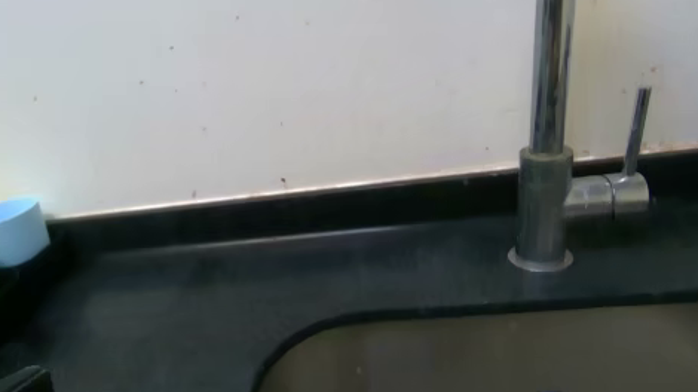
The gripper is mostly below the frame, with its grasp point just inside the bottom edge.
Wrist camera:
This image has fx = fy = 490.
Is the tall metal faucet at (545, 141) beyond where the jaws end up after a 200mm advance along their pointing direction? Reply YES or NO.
YES.
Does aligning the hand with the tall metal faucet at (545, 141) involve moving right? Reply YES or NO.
YES.
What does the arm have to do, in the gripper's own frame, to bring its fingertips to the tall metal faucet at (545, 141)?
184mm to the right; 36mm down; 279mm forward.
